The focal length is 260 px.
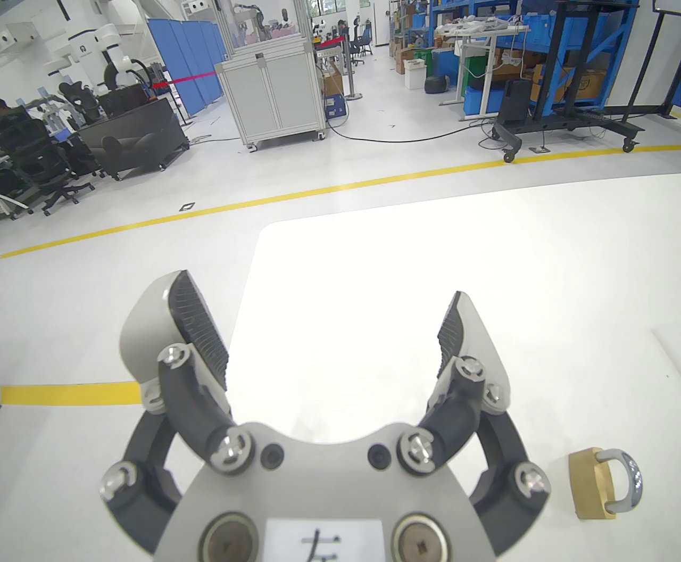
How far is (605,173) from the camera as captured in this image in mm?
1556

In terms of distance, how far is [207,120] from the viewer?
484.3 centimetres

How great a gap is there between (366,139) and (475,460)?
9.897ft

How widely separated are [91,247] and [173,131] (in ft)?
7.037

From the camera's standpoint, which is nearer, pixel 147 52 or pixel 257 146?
pixel 257 146

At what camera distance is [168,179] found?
111.62 inches

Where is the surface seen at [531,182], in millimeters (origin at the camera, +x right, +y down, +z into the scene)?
(1330, -651, 1615)

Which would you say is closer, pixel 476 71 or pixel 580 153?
pixel 580 153

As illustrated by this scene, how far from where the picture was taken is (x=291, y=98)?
8.634 feet

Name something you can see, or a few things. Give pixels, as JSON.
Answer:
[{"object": "brass lock", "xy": [604, 489]}]

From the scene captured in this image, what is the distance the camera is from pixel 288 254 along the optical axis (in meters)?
0.402

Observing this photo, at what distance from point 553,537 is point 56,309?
2387 mm

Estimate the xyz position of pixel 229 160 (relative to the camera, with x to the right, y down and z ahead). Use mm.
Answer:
(-1162, -1380, 2873)

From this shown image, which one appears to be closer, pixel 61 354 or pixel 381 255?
pixel 381 255

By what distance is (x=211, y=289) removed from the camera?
4.692 feet

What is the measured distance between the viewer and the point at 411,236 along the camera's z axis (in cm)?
38.9

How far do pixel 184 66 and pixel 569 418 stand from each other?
7901 millimetres

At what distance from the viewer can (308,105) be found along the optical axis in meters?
2.693
